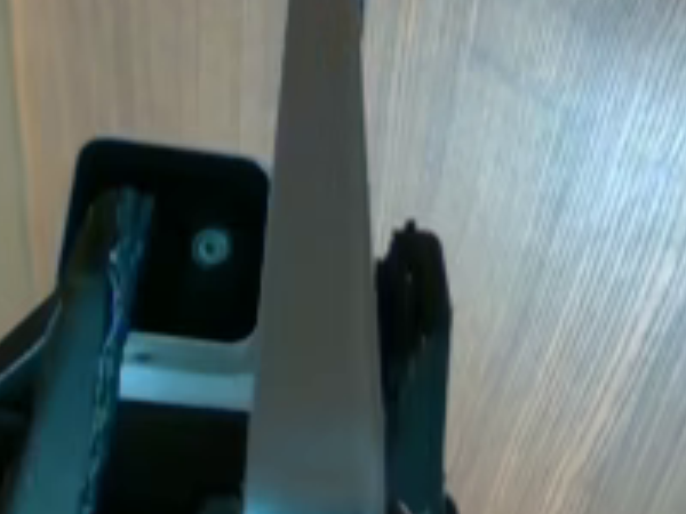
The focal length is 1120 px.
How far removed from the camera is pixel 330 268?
0.299ft

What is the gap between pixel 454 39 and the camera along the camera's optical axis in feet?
1.323

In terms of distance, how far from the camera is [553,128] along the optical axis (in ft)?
1.291

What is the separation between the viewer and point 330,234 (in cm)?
9.4

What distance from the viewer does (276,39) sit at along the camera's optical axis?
0.468 metres

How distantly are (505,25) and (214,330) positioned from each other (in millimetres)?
202

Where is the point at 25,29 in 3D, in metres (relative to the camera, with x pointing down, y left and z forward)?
(-0.127, 0.177, 0.605)

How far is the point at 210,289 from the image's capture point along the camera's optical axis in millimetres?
227

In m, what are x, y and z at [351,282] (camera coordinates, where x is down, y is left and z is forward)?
(0.002, -0.001, 0.090)

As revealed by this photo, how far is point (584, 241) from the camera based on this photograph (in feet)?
1.349

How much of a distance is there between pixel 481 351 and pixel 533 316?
39 mm

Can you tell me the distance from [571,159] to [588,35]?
50 mm

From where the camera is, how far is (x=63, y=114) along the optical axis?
62.4 centimetres

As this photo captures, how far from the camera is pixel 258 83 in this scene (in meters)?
0.491

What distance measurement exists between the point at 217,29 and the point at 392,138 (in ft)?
0.333

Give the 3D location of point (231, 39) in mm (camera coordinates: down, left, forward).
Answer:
(-98, 50, 489)
